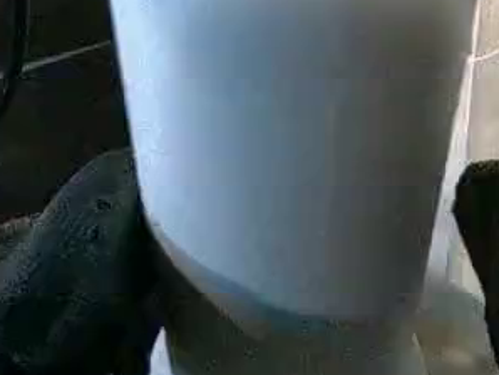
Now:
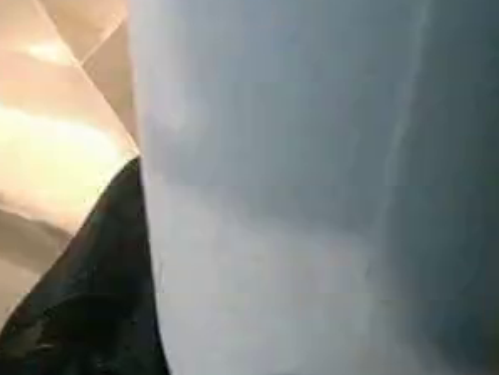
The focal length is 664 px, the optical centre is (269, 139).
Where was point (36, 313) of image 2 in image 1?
on the gripper
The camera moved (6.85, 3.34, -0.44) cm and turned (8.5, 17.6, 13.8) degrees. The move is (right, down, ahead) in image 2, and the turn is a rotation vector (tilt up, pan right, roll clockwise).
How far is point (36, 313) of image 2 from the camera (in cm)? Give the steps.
In image 1: it moves with the camera, so can't triangulate
Depth ≈ 7.2 cm
